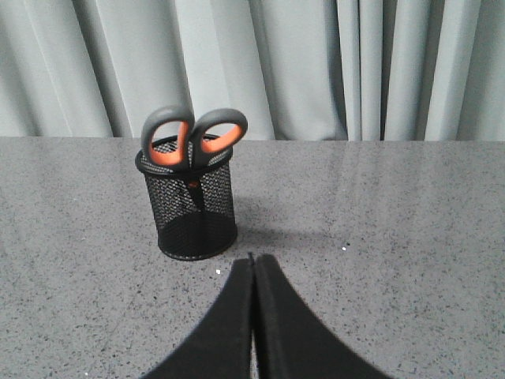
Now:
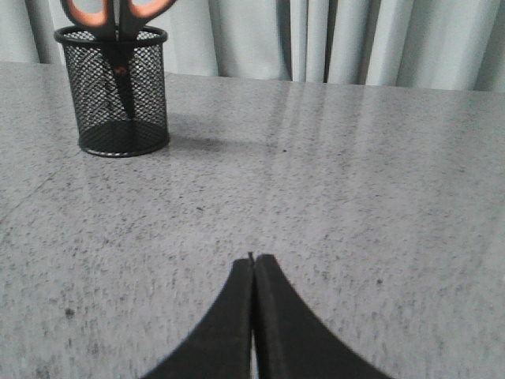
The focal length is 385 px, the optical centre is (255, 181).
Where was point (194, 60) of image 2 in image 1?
[252, 126]
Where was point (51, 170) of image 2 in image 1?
[139, 280]
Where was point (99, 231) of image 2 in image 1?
hidden
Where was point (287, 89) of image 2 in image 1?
[344, 153]
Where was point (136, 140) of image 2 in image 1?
[210, 243]
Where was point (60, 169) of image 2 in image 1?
[146, 278]
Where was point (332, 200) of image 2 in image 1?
[402, 314]
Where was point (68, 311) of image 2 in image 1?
out of view
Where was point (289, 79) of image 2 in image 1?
[345, 137]
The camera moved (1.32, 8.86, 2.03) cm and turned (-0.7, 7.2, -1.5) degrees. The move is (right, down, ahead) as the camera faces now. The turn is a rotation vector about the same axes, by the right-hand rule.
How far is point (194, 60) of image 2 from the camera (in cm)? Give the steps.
In image 1: (252, 126)
Lens distortion: small
Corrected for the turn = (252, 126) rotated by (0.7, -7.2, 1.5) degrees = (205, 120)
Disparity in y = 120 - 60 = 60 px
Pixels from centre = 120 - 181 = -61 px
Depth = (focal length × move down - pixels from centre × move ahead) / disparity = (385 × 8.86 - (-61) × 2.03) / 60 = (3411.1 - (-123.83)) / 60 = 3534.93 / 60 = 58.9 cm
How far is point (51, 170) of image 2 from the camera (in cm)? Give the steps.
In image 1: (139, 280)
Lens distortion: small
Corrected for the turn = (139, 280) rotated by (0.7, -7.2, 1.5) degrees = (82, 276)
Disparity in y = 276 - 170 = 106 px
Pixels from centre = 276 - 181 = 95 px
Depth = (focal length × move down - pixels from centre × move ahead) / disparity = (385 × 8.86 - 95 × 2.03) / 106 = (3411.1 - 192.85) / 106 = 3218.25 / 106 = 30.4 cm
